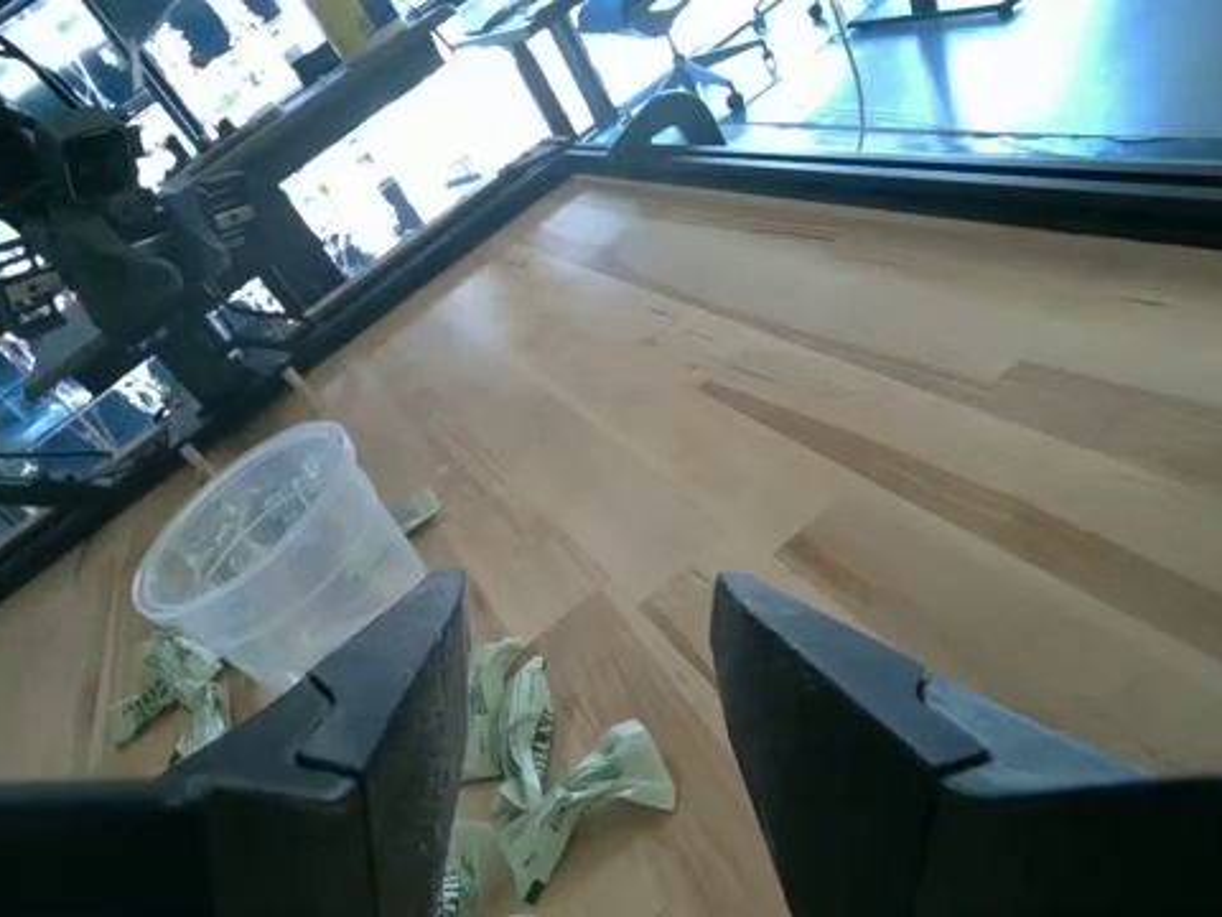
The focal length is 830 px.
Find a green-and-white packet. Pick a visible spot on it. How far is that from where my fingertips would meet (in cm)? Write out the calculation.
Where the fingertips would meet: pixel (595, 602), depth ≈ 10.9 cm
Green-and-white packet: pixel (619, 773), depth ≈ 24.0 cm
Forward = object depth - fingertip depth = 24.0 - 10.9 = 13.1 cm
Right of the fingertips ≈ 2.0 cm
Down from the fingertips ≈ 7.2 cm
Distance = sqrt(forward^2 + right^2 + down^2) = sqrt(13.1^2 + 2.0^2 + 7.2^2) = 15.1 cm
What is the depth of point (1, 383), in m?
2.788
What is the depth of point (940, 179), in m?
0.382
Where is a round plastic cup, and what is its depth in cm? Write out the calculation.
Pixel: (281, 561)
Edge pixels: (189, 632), (370, 487)
Span in pixels = sqrt((370 - 189)^2 + (632 - 487)^2) = 232 px
Physical span ≈ 8.2 cm
Depth = focal length * physical span / span in pixels = 830 * 8.2 / 232 = 29.3 cm
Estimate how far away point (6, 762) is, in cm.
47.2
